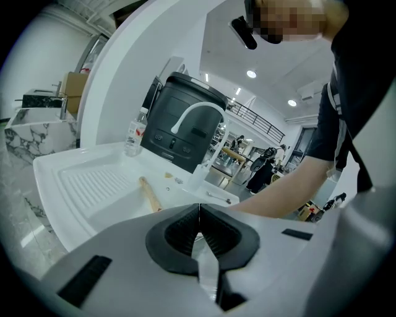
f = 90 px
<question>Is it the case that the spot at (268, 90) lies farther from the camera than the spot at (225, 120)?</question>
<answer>yep</answer>
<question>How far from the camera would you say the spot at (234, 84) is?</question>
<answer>4.40 m</answer>
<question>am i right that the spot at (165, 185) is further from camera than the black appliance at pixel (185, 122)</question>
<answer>nope</answer>
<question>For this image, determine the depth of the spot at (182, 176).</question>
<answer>0.44 m</answer>
